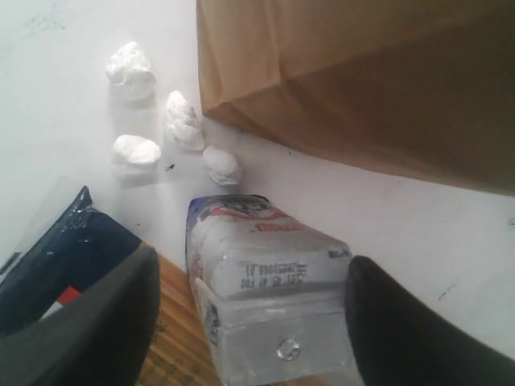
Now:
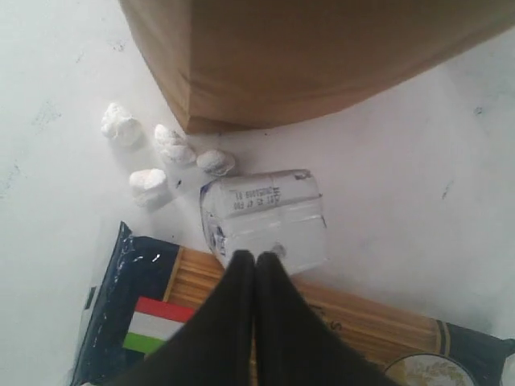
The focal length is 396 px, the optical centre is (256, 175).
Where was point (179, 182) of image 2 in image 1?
[172, 166]
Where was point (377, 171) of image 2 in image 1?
[388, 244]
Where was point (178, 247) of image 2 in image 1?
[140, 241]
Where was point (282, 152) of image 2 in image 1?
[300, 182]
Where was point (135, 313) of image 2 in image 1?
[55, 303]
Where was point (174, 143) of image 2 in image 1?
[186, 122]
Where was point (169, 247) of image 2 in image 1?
[128, 237]
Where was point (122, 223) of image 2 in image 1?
[85, 188]
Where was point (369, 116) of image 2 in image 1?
[406, 181]
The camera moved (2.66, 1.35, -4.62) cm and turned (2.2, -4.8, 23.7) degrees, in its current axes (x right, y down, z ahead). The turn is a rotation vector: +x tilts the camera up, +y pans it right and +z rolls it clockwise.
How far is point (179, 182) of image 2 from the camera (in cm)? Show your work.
Match in image 1: (172, 166)
Lens distortion: small
With the camera's turn undone = (172, 166) rotated by (-2.2, 4.8, -23.7) degrees = (212, 208)
Shift in x = 212 - 179 = 33 px
Pixels from centre = 212 - 256 = -44 px
Depth = (focal length * move right - pixels from centre * move ahead) / shift = (396 * 2.66 - (-44) * (-4.62)) / 33 = (1053.36 - 203.28) / 33 = 850.08 / 33 = 25.8 cm
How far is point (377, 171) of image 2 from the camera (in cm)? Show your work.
Match in image 1: (388, 244)
Lens distortion: small
With the camera's turn undone = (388, 244) rotated by (-2.2, 4.8, -23.7) degrees = (447, 194)
Shift in x = 447 - 377 = 70 px
Pixels from centre = 447 - 256 = 191 px
Depth = (focal length * move right - pixels from centre * move ahead) / shift = (396 * 2.66 - 191 * (-4.62)) / 70 = (1053.36 - (-882.42)) / 70 = 1935.78 / 70 = 27.7 cm
